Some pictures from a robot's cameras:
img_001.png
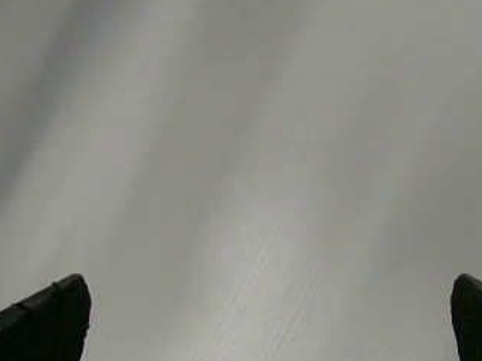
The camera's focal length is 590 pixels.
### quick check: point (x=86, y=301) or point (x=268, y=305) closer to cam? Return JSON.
{"result": "point (x=86, y=301)"}

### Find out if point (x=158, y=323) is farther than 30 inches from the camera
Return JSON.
{"result": false}

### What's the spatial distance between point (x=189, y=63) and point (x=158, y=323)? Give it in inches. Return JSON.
{"result_in": 8.0}

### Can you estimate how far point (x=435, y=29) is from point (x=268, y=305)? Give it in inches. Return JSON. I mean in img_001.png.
{"result_in": 8.3}

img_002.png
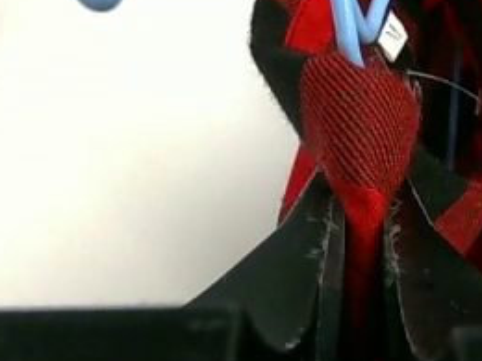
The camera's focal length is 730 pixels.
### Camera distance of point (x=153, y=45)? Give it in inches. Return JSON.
{"result_in": 25.5}

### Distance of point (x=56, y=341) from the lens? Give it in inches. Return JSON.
{"result_in": 1.4}

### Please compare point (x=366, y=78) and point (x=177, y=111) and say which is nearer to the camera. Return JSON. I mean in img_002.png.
{"result": "point (x=366, y=78)"}

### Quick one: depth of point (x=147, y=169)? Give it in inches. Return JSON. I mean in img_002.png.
{"result_in": 23.3}

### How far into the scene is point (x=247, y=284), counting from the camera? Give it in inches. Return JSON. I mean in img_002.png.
{"result_in": 3.6}

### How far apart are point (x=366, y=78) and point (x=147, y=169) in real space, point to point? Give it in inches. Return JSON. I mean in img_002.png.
{"result_in": 19.1}

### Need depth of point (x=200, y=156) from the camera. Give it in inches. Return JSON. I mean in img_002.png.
{"result_in": 23.5}

